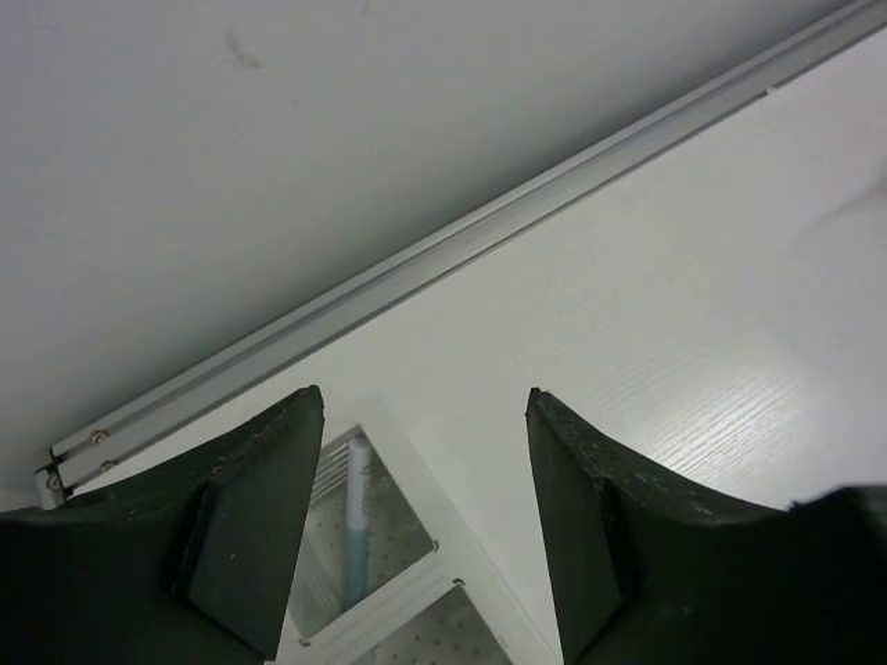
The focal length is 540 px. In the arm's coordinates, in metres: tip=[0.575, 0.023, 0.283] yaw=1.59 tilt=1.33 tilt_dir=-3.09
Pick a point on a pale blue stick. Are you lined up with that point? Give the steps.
Pale blue stick: at (358, 520)
Going straight down, the gripper lands at: (483, 523)
Error right in the image ≈ -0.065 m
Error up in the image ≈ -0.008 m
Image right, in the arm's axes = (cos(yaw), sin(yaw)) = (cos(1.59), sin(1.59)) = (-0.019, 1.000)
Image up, in the arm's axes = (-sin(yaw), cos(yaw)) = (-1.000, -0.019)
Move = error right × image right + error up × image up = -0.065 × (-0.019, 1.000) + (-0.008) × (-1.000, -0.019) = (0.009, -0.065) m
Goal = tip + move = (0.575, 0.023) + (0.009, -0.065) = (0.584, -0.042) m
Distance to move = √(0.009² + (-0.065)²) = 0.066 m
Lined up (within 0.02 m)? 0.066 ≥ 0.02, so no
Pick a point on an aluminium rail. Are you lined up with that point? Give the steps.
Aluminium rail: at (458, 243)
Going straight down, the gripper lands at: (483, 523)
Error right in the image ≈ -0.014 m
Error up in the image ≈ 0.241 m
Image right, in the arm's axes = (cos(yaw), sin(yaw)) = (cos(1.59), sin(1.59)) = (-0.019, 1.000)
Image up, in the arm's axes = (-sin(yaw), cos(yaw)) = (-1.000, -0.019)
Move = error right × image right + error up × image up = -0.014 × (-0.019, 1.000) + 0.241 × (-1.000, -0.019) = (-0.241, -0.019) m
Goal = tip + move = (0.575, 0.023) + (-0.241, -0.019) = (0.334, 0.004) m
Distance to move = √((-0.241)² + (-0.019)²) = 0.242 m
Lined up (within 0.02 m)? 0.242 ≥ 0.02, so no
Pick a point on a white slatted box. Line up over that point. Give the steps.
White slatted box: at (417, 485)
Going straight down, the gripper lands at: (483, 523)
Error right in the image ≈ -0.025 m
Error up in the image ≈ 0.002 m
Image right, in the arm's axes = (cos(yaw), sin(yaw)) = (cos(1.59), sin(1.59)) = (-0.019, 1.000)
Image up, in the arm's axes = (-sin(yaw), cos(yaw)) = (-1.000, -0.019)
Move = error right × image right + error up × image up = -0.025 × (-0.019, 1.000) + 0.002 × (-1.000, -0.019) = (-0.002, -0.025) m
Goal = tip + move = (0.575, 0.023) + (-0.002, -0.025) = (0.573, -0.002) m
Distance to move = √((-0.002)² + (-0.025)²) = 0.025 m
Lined up already (within 0.02 m)? 0.025 ≥ 0.02, so no
